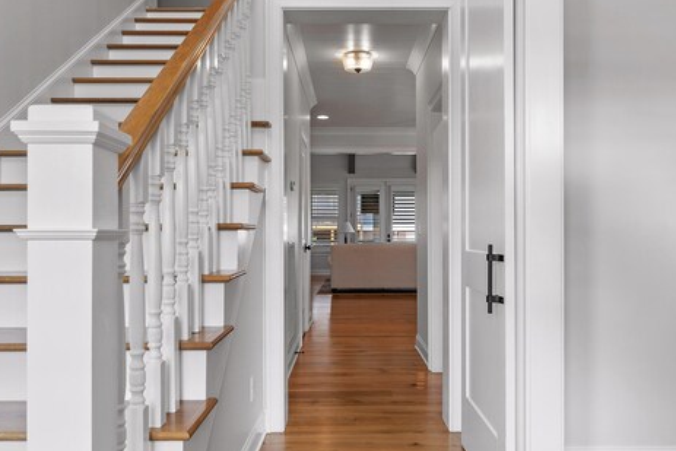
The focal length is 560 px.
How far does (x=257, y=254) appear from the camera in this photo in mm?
2772

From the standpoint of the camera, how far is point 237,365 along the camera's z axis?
2.27 m

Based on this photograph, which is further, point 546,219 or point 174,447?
point 546,219

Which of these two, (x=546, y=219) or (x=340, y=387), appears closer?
(x=546, y=219)

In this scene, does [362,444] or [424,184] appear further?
[424,184]

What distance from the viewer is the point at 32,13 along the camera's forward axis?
3117mm

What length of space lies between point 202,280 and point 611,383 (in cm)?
173

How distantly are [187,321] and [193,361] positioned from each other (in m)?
0.12

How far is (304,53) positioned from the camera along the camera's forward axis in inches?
223

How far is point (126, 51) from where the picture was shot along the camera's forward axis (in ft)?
12.7

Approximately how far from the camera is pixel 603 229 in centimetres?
233

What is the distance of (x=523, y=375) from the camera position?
1.90 metres

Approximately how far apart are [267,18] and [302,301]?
10.6ft

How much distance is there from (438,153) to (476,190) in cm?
195

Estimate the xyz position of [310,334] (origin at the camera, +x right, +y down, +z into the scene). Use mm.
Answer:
(-273, 1088, 5581)

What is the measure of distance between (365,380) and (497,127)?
2318 millimetres

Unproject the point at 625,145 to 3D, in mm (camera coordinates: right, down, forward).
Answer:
(1211, -338, 2336)

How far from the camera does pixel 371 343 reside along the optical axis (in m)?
5.12

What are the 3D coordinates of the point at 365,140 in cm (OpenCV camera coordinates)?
(52, -158, 1052)

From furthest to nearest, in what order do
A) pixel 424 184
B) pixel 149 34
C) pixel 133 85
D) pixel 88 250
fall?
pixel 424 184, pixel 149 34, pixel 133 85, pixel 88 250

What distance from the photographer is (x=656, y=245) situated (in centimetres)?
233

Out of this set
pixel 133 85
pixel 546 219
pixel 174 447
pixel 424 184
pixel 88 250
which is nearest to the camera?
pixel 88 250

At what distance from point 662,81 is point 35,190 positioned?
7.82 feet
